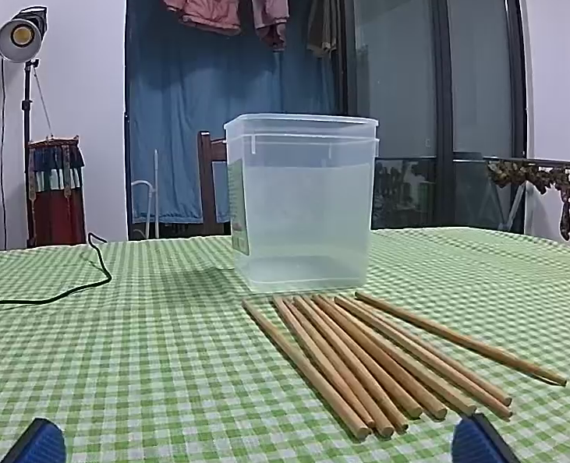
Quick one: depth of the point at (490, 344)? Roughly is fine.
1 ft
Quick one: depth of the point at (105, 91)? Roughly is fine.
6 ft
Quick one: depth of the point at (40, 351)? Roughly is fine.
1 ft
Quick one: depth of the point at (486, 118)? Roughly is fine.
9 ft
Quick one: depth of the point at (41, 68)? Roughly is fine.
6 ft
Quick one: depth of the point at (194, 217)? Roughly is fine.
11 ft
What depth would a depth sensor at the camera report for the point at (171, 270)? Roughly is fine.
2 ft
